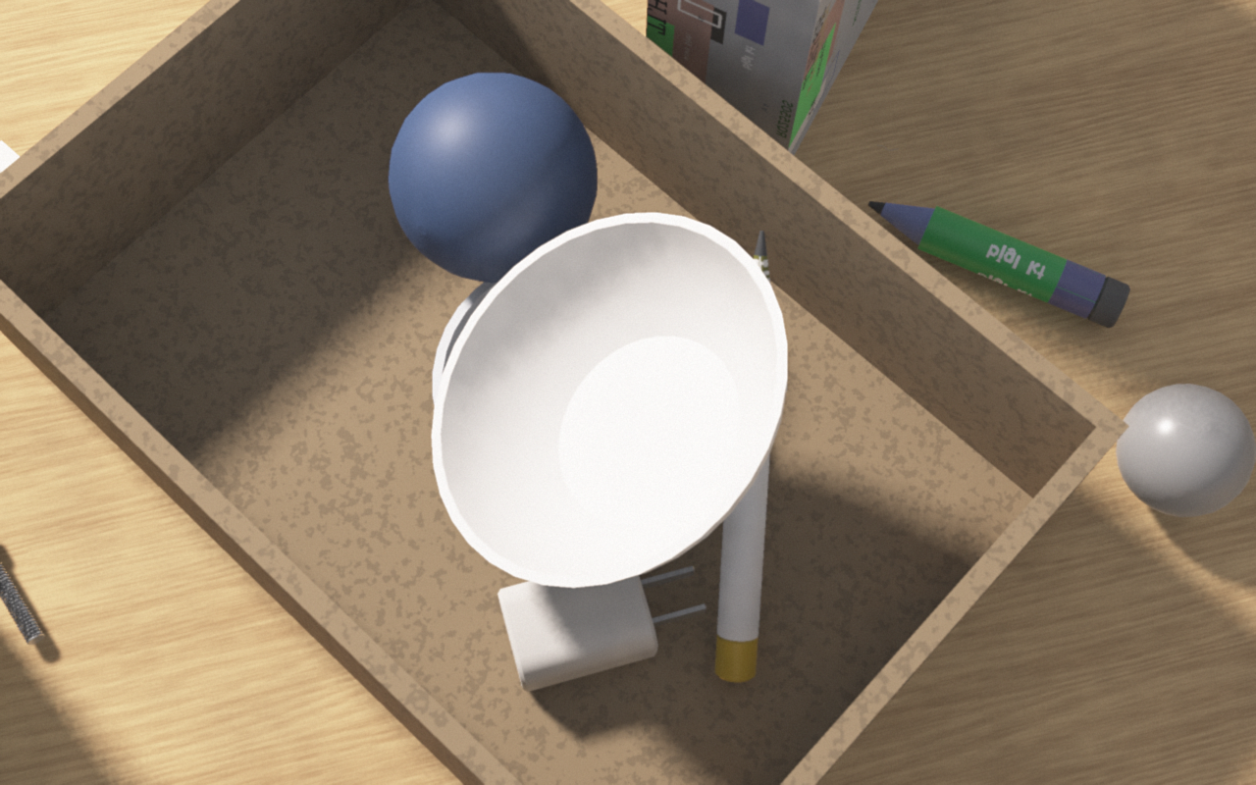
Input: I want to know how far the spot at pixel <0, 201> is from the camera. Roughly is fine. Use a full sentence.
Output: The depth of the spot at pixel <0, 201> is 20 inches.
Input: So how far away from us is the plug near <583, 627> in this picture? Roughly is fine. Use a full sentence.
Output: From where the picture was taken, the plug near <583, 627> is about 20 inches away.
Input: Is the marker near <1010, 261> more distant from the camera than 10 inches?
Output: yes
Input: what depth is the bowl near <610, 400> at
Roughly is fine. Use a full sentence.
Output: The photo places the bowl near <610, 400> at a depth of 21 inches.
Input: Does the ball near <491, 174> sit beyond the 8.9 inches mark from the camera?
Output: yes
